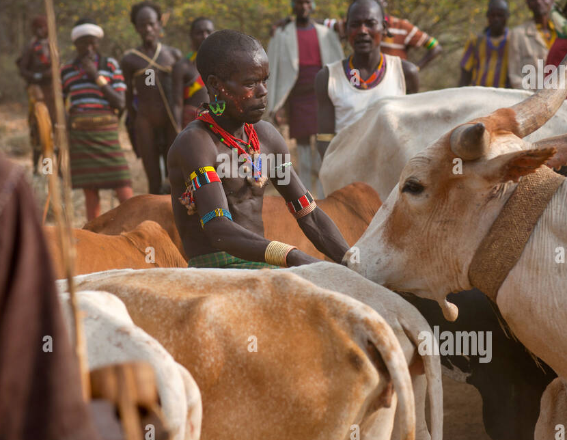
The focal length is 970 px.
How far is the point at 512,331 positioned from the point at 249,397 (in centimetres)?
126

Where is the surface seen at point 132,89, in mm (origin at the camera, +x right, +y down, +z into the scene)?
(-1515, -1309, 9642)

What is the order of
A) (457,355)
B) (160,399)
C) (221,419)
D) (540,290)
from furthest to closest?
(457,355) → (540,290) → (221,419) → (160,399)

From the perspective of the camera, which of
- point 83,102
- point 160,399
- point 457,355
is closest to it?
point 160,399

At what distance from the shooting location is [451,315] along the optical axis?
3557 mm

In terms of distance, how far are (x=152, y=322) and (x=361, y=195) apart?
8.82 feet

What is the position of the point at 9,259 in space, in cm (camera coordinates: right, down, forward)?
(-37, 5, 130)

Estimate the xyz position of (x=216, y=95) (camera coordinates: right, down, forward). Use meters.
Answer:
(-0.28, -0.53, 4.06)

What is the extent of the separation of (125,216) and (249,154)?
1.23 metres

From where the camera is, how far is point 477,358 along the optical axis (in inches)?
165

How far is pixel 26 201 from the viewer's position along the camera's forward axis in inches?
52.3

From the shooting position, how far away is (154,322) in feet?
9.11

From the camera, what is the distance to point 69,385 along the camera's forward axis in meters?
1.36

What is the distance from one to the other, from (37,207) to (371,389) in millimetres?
1521

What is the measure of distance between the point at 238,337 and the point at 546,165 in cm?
144

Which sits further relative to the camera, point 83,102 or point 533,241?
point 83,102

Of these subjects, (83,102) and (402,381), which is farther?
(83,102)

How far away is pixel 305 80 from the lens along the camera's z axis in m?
9.35

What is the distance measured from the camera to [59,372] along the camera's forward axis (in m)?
1.34

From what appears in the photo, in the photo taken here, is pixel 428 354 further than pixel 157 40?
No

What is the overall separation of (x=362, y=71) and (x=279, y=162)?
10.9 ft

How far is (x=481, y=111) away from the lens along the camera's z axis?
18.4 feet

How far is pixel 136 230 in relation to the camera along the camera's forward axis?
15.2 feet
